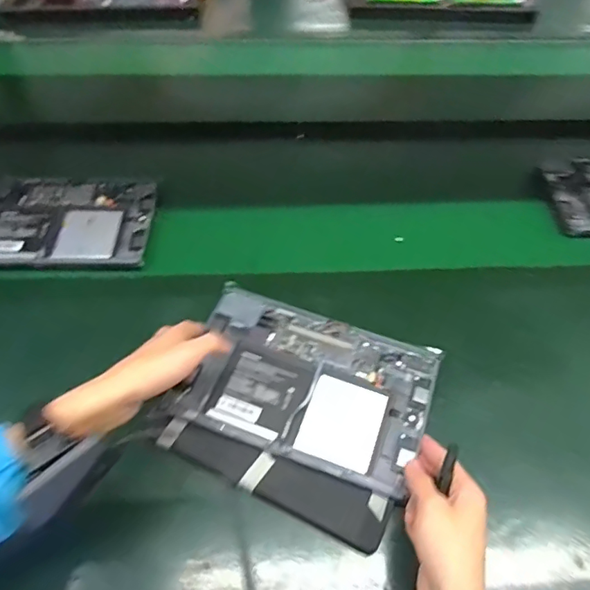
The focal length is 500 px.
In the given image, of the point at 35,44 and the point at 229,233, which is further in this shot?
the point at 35,44

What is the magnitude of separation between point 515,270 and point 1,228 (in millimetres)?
674

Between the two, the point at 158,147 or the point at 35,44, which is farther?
the point at 35,44

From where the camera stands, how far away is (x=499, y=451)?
533mm

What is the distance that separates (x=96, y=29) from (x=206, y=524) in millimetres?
1086

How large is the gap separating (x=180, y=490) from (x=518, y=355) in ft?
1.313

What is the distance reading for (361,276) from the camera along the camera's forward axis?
0.647 m

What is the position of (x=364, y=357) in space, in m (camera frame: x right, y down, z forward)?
(0.076, 0.069, 0.553)

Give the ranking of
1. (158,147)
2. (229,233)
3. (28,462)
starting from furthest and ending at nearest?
(158,147) > (229,233) > (28,462)

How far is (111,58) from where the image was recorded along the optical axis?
1.187 metres

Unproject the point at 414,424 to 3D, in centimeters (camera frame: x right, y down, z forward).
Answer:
(12.0, 13.0, 50.6)

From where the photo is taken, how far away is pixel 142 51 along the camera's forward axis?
119.0cm

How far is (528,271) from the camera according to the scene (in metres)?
0.644

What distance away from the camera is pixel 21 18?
1.019 meters

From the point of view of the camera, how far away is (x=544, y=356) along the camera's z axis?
1.907ft

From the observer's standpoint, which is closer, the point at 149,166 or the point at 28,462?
the point at 28,462

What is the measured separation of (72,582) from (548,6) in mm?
1635

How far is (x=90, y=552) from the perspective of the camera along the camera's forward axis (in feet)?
1.468

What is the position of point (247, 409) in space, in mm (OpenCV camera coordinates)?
(-48, 116, 510)

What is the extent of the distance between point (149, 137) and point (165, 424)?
55.4 cm

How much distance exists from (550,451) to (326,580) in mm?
272

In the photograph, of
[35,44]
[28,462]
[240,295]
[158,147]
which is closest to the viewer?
[28,462]

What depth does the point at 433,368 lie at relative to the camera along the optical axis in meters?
0.545
